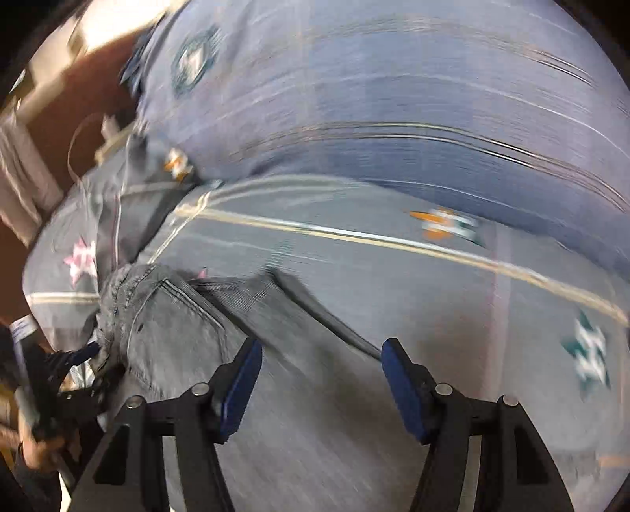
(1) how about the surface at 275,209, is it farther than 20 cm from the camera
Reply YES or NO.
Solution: YES
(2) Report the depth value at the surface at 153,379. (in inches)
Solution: 7.4 in
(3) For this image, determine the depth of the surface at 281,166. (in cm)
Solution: 37.2 cm
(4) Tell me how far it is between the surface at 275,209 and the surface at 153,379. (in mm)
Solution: 268 mm
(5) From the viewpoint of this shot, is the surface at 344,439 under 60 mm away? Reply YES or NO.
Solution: NO
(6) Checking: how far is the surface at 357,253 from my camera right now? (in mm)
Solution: 262 mm
